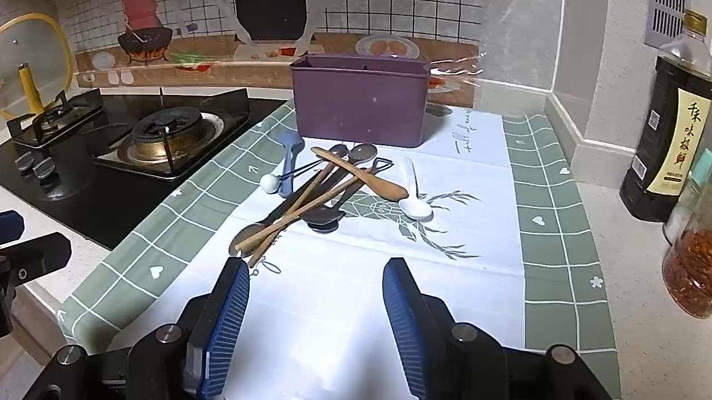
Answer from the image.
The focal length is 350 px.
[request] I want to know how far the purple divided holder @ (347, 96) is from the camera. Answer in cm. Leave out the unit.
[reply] 45.8
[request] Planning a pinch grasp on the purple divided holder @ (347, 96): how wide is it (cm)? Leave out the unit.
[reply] 18.1
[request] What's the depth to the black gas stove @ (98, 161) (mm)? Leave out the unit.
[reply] 484
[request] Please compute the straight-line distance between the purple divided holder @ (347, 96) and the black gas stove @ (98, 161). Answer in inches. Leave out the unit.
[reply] 15.8
